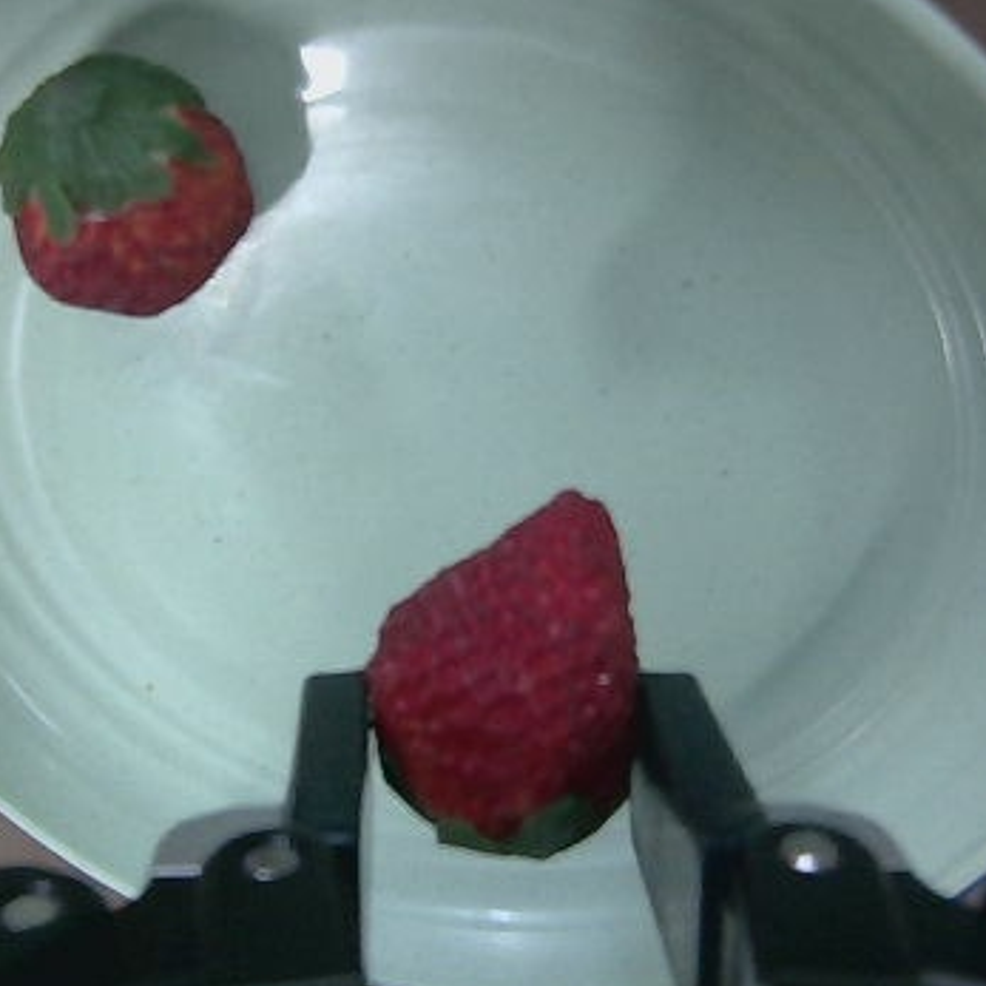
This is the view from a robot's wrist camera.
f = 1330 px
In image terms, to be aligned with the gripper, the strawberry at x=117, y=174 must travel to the right.
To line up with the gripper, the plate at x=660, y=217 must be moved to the left in this image.
